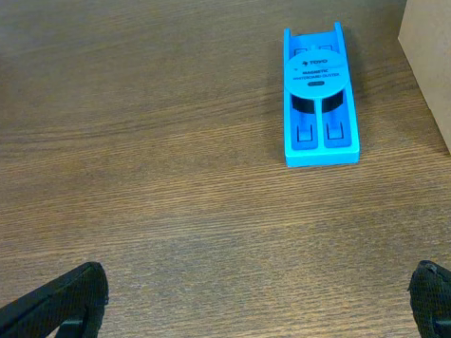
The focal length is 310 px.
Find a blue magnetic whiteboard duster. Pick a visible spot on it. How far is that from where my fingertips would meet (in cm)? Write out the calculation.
Where the fingertips would meet: at (258, 277), depth ≈ 9.5 cm
Blue magnetic whiteboard duster: at (321, 124), depth ≈ 22.3 cm
Forward = object depth − fingertip depth = 22.3 − 9.5 = 12.8 cm
Right of the fingertips ≈ 4.4 cm
Down from the fingertips ≈ -6.5 cm
Straight-line distance = √(forward² + right² + down²) = √(12.8² + 4.4² + (-6.5)²) = 15.0 cm
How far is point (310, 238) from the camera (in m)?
0.20
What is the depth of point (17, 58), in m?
0.37
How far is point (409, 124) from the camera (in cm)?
23.6
